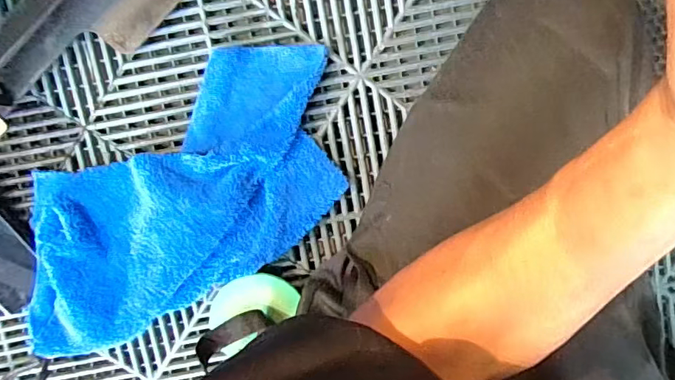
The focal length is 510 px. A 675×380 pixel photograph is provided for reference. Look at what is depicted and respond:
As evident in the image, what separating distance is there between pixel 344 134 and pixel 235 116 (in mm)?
110

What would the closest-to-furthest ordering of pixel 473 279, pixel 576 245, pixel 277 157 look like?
pixel 576 245 < pixel 473 279 < pixel 277 157

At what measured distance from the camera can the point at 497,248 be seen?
257 millimetres

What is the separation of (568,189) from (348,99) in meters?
0.309

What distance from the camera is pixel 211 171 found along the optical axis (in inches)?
18.78

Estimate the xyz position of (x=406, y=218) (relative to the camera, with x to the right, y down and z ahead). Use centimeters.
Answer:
(5.6, 2.3, 41.1)

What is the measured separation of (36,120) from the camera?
0.512 meters

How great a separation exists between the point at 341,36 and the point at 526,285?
1.086ft

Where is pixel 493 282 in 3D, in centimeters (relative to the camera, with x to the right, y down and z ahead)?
(7.8, 4.6, 25.6)

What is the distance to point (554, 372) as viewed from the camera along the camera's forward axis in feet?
1.308

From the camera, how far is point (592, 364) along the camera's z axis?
401 mm

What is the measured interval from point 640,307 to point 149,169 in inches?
19.82

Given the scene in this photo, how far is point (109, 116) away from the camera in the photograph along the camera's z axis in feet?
1.668

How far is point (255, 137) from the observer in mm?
487

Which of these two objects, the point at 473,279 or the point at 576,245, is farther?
the point at 473,279

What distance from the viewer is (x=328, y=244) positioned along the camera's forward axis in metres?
0.537

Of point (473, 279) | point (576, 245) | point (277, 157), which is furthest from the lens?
point (277, 157)

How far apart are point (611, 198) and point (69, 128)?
49.3cm

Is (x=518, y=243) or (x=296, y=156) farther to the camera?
(x=296, y=156)

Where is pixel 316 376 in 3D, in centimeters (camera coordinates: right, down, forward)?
(-1.0, 9.1, 24.7)

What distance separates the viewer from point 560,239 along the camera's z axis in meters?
0.234

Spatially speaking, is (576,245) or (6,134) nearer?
(576,245)

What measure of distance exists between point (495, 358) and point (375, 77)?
31.0 centimetres
